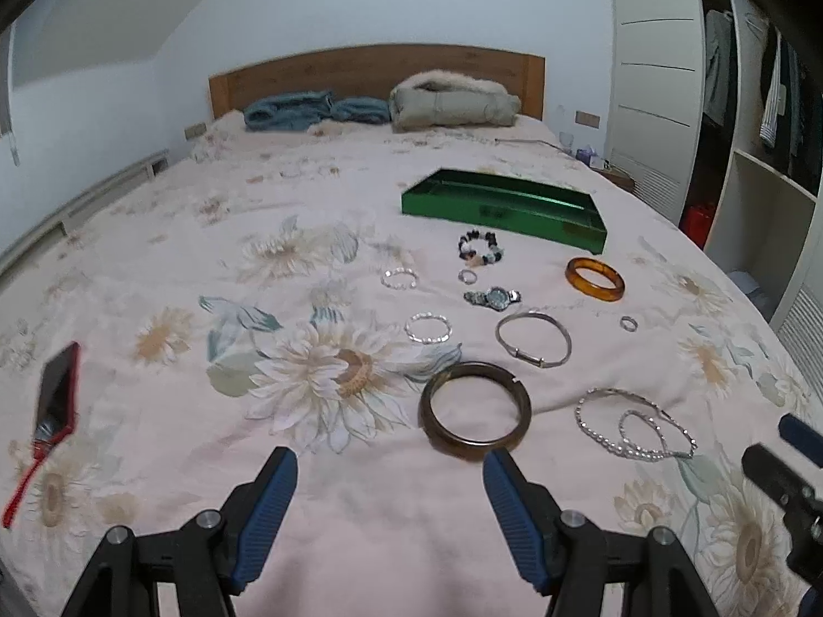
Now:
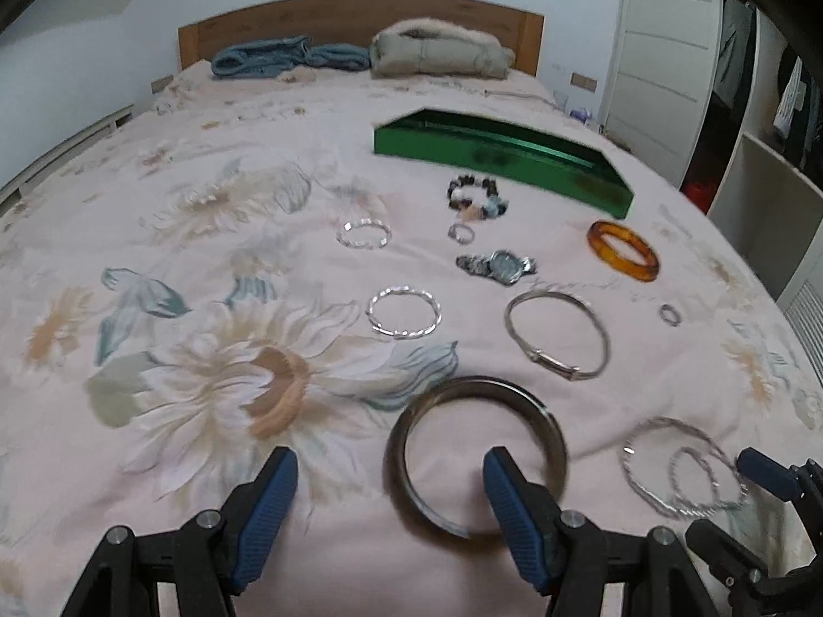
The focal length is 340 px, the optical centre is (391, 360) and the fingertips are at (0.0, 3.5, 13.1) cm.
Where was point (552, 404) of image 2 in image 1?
[523, 379]
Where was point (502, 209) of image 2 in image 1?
[499, 256]
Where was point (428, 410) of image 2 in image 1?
[443, 382]
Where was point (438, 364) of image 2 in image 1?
[450, 355]
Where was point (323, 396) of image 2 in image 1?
[382, 372]
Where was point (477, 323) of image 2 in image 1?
[476, 334]
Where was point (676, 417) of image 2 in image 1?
[621, 389]
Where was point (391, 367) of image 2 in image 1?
[421, 357]
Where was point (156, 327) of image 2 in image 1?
[256, 337]
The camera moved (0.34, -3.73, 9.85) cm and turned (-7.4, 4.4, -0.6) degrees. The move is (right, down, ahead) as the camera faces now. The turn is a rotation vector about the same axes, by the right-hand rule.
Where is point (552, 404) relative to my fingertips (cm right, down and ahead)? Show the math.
Match in image 1: (523, 379)
Lens distortion: small
With the camera's turn undone = (523, 379) rotated by (7.4, -4.4, 0.6) degrees = (494, 336)
Disparity in y = 336 - 404 = -68 px
Pixels from centre = 336 - 360 = -24 px
Depth = (focal length * move down - pixels from centre * move ahead) / disparity = (340 * (-3.73) - (-24) * 9.85) / (-68) = (-1268.2 - (-236.4)) / (-68) = -1031.8 / (-68) = 15.2 cm
Right of the camera ~ 7.9 cm
Down from the camera ~ 2.1 cm
Offset = (right, down, depth) - fingertips = (7.9, 2.1, 15.2) - (0.0, 3.5, 13.1) = (7.9, -1.4, 2.1) cm
Between the fingers? no
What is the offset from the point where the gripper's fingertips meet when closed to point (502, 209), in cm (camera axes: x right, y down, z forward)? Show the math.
Match in image 1: (499, 256)
Lens distortion: too large to triangulate
Depth ~ 26.0 cm
Right of the camera ~ 9.6 cm
Down from the camera ~ -12.9 cm
Offset = (right, down, depth) - fingertips = (9.6, -12.9, 26.0) - (0.0, 3.5, 13.1) = (9.6, -16.4, 12.9) cm
Between the fingers? no
